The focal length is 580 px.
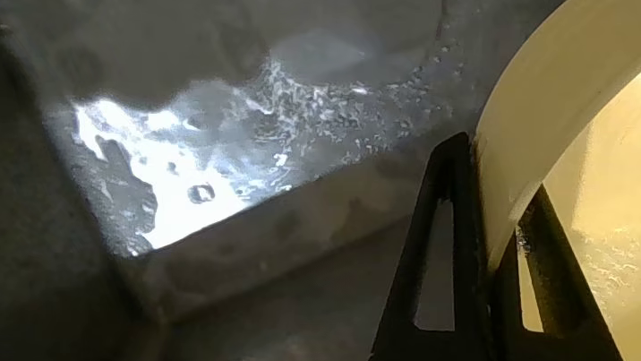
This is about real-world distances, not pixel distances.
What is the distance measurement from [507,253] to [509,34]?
0.441 m

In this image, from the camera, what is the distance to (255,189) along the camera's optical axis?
458 millimetres

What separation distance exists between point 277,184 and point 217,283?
86 mm

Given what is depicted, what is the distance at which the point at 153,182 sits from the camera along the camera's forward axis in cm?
45.1

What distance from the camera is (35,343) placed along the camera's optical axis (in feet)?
0.920

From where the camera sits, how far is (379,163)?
18.69 inches

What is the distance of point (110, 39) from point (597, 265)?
383 millimetres

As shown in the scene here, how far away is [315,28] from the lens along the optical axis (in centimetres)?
46.6

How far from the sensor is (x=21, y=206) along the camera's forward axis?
1.087ft

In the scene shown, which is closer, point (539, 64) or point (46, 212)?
point (539, 64)

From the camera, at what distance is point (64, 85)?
441mm

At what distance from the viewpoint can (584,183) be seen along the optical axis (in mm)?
159

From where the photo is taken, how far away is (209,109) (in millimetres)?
456

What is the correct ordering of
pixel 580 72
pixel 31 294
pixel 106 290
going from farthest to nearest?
pixel 106 290
pixel 31 294
pixel 580 72

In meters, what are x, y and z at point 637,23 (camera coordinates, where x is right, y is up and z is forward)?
(0.052, 0.026, 0.089)

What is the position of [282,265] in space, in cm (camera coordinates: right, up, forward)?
(-2.7, -6.4, 45.2)

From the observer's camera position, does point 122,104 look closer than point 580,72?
No

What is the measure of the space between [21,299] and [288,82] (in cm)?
24.6

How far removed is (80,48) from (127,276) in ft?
0.538

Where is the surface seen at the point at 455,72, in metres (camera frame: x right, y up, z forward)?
(0.116, 0.093, 0.487)

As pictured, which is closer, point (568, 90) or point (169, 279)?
point (568, 90)

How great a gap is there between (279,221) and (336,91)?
11.2cm

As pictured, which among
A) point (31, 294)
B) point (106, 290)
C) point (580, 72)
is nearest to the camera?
point (580, 72)
